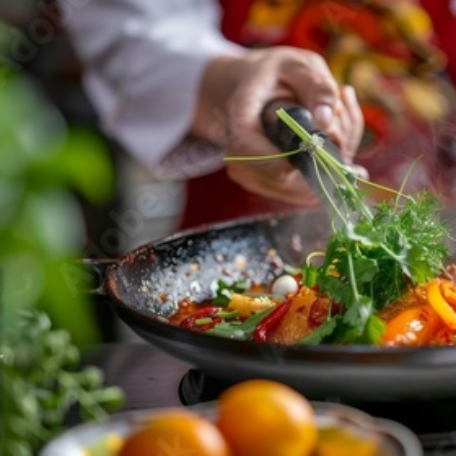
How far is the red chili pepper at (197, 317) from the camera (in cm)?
129.8
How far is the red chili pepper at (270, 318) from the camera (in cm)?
123.2
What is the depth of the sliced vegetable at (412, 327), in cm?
116.7
